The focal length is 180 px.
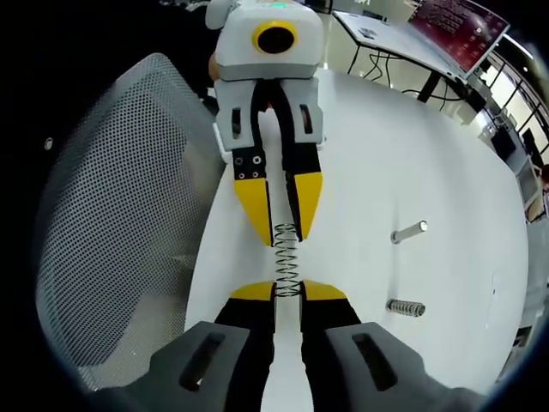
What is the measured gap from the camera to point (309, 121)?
12.7cm

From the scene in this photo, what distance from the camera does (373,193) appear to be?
0.220 m

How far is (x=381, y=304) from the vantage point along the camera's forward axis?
166 millimetres

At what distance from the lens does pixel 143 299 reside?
0.458 feet

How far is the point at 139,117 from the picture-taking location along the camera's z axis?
0.415 ft

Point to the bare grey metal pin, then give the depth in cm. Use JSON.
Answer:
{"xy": [411, 233], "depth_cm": 16.1}

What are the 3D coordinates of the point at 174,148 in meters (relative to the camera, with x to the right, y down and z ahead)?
(-0.127, -0.063, 0.182)

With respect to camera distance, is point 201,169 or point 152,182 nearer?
point 152,182

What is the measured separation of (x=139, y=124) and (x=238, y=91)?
0.113 metres

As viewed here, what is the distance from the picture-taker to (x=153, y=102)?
13.5cm

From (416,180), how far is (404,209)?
0.065 m

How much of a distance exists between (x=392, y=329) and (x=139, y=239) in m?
0.314

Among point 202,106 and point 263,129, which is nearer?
point 202,106

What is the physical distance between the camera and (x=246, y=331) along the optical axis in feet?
0.174

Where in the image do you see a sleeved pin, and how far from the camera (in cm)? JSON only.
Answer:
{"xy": [406, 307], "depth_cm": 13.2}

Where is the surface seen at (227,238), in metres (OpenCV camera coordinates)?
(-0.061, 0.041, 0.196)

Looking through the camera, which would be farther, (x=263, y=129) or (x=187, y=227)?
(x=263, y=129)

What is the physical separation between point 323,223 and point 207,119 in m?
0.199

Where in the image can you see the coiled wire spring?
[288,257]

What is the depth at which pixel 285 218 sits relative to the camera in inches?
8.10
